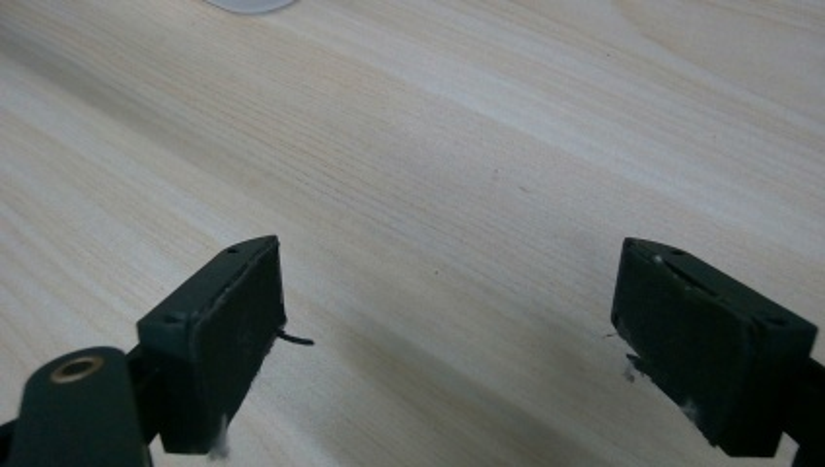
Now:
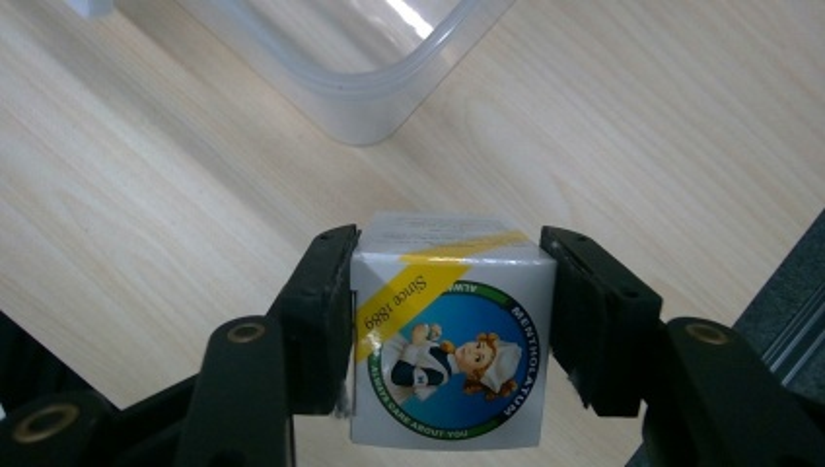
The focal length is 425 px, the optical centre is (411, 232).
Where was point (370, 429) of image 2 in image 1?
moved
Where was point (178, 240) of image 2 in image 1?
[29, 193]
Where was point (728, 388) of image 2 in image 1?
on the gripper
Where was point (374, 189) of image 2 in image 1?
[301, 57]
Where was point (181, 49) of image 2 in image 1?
out of view
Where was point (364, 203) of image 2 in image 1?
[289, 78]
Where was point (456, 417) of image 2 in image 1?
moved
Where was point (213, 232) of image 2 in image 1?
[77, 171]
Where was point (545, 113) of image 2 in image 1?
out of view
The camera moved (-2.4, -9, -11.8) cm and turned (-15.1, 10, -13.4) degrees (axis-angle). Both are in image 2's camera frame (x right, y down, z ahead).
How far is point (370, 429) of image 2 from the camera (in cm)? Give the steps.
Match in image 1: it moved, so can't triangulate
Depth ≈ 8.7 cm
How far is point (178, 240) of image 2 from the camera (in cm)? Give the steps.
Match in image 1: (29, 193)
Lens distortion: small
Corrected for the turn = (29, 193) rotated by (15.1, -10, 13.4) degrees = (-144, -79)
Shift in x = -144 - 178 = -322 px
Pixels from centre = -144 - 411 = -555 px
Depth = (focal length · move right - pixels from centre · move ahead) / shift = (425 · (-2.4) - (-555) · (-11.8)) / (-322) = (-1020 - 6549) / (-322) = -7569 / (-322) = 23.5 cm
